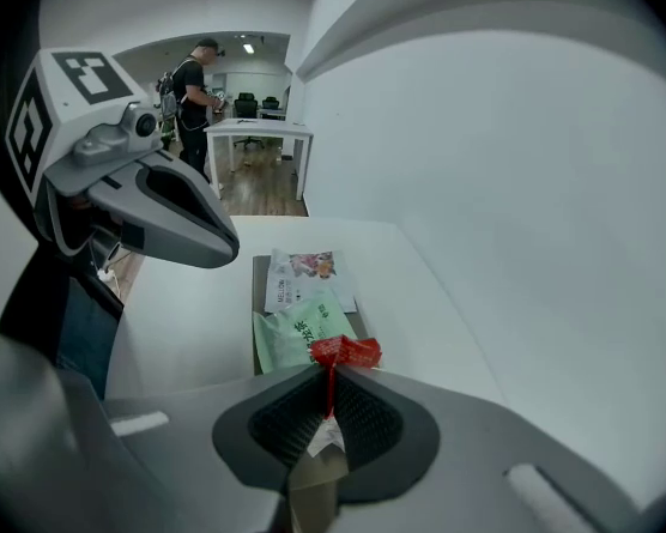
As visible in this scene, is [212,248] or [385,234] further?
[385,234]

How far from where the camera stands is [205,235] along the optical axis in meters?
0.105

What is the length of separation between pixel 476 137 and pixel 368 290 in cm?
38.3

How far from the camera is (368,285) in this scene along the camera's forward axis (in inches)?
12.87

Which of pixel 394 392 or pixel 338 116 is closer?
pixel 394 392

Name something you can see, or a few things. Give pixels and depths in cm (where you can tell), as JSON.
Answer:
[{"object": "person", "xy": [195, 88]}, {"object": "flat brown tray", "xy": [256, 285], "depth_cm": 19.2}, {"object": "green packet", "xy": [296, 329], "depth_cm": 16.0}]

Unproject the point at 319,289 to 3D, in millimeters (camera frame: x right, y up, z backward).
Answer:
(-16, -25, -200)

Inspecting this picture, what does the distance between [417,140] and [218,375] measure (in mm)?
645

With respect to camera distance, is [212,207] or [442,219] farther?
[442,219]

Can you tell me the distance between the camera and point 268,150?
317.7cm

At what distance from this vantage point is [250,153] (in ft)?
9.473

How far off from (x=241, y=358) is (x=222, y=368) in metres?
0.026

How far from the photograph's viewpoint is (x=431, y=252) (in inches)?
16.11

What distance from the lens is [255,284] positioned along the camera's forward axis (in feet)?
0.633

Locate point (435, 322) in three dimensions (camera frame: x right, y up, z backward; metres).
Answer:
(0.190, -0.103, -0.299)

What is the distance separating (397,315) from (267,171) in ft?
9.224

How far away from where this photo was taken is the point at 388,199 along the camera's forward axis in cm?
56.1

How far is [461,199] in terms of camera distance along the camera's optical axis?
12.67 inches
